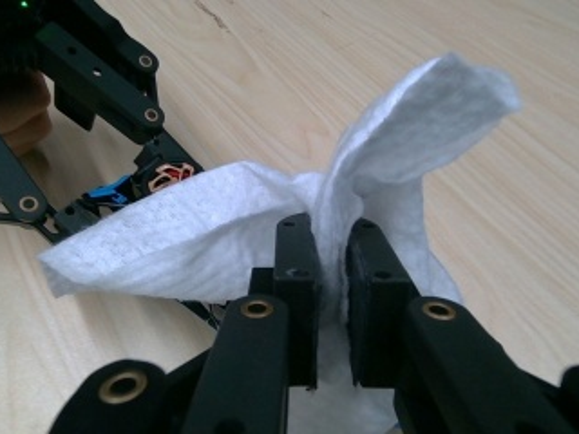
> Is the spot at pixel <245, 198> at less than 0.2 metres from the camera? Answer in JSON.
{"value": true}
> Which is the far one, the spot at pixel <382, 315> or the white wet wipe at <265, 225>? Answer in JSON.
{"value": "white wet wipe at <265, 225>"}
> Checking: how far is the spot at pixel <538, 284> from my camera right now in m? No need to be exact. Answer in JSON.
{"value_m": 0.19}
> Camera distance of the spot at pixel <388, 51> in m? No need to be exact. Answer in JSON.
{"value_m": 0.30}
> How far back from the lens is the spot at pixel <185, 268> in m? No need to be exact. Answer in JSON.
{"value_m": 0.09}
